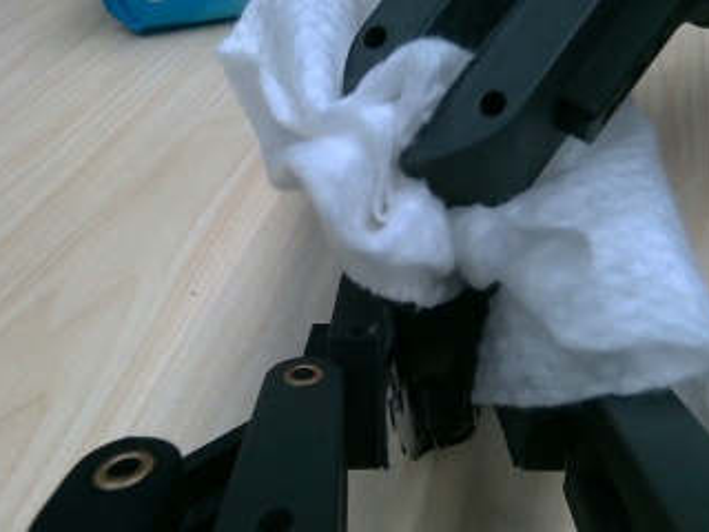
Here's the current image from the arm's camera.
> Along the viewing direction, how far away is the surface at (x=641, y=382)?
5.9 centimetres.
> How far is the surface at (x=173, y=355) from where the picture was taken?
14.3 centimetres.
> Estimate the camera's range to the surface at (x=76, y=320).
15.3 centimetres.
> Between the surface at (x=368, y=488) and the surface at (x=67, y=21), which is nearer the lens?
The surface at (x=368, y=488).
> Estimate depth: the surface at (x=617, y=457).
5.5 centimetres.
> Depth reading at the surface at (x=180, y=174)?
19.1 centimetres.
